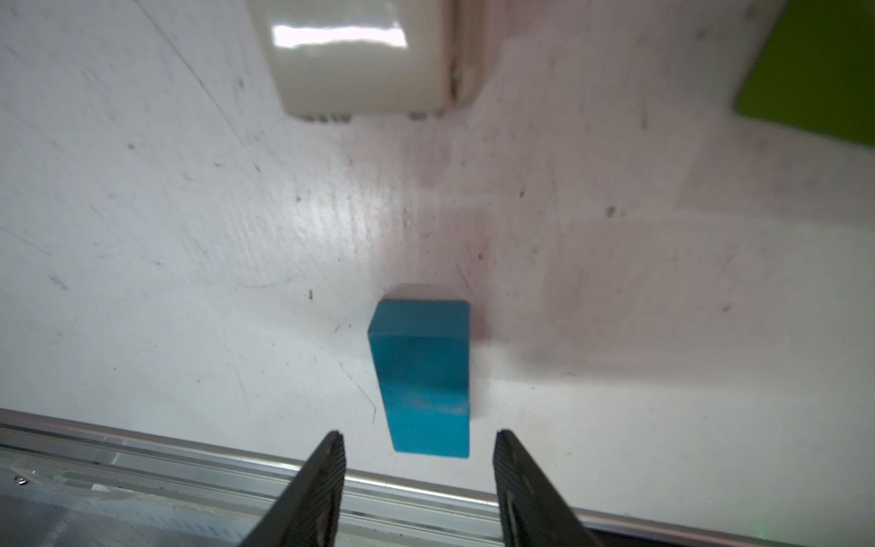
Estimate depth: the lone blue block. Use cm. Just the number. 9.4
narrower than 5 cm, the lone blue block? Answer yes or no. yes
